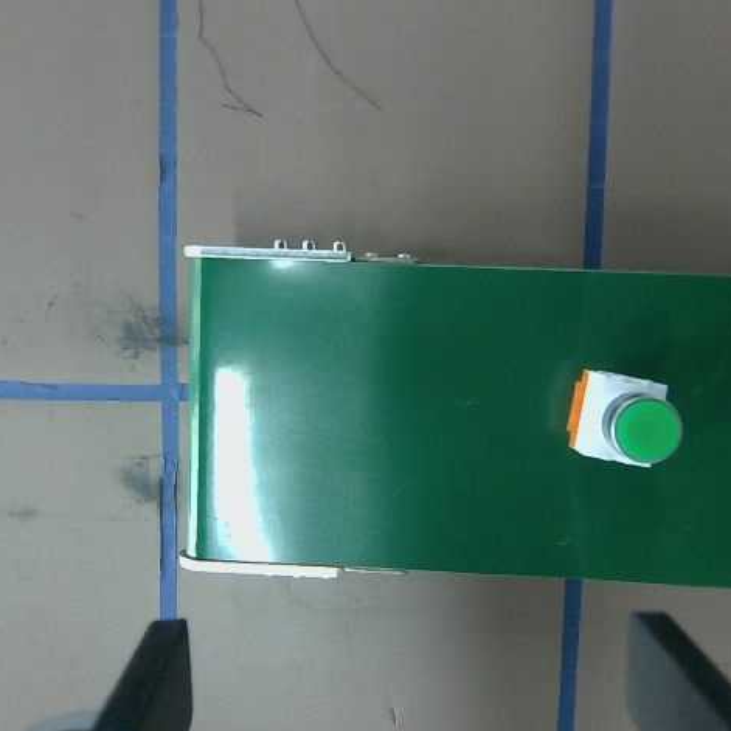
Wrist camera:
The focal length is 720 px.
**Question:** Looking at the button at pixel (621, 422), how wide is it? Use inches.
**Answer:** About 1.1 inches

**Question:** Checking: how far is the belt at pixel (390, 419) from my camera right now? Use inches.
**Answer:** About 13.8 inches

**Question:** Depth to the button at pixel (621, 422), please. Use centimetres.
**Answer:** About 30.1 centimetres

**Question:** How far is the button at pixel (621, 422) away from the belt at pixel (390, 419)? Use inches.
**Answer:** About 4.2 inches

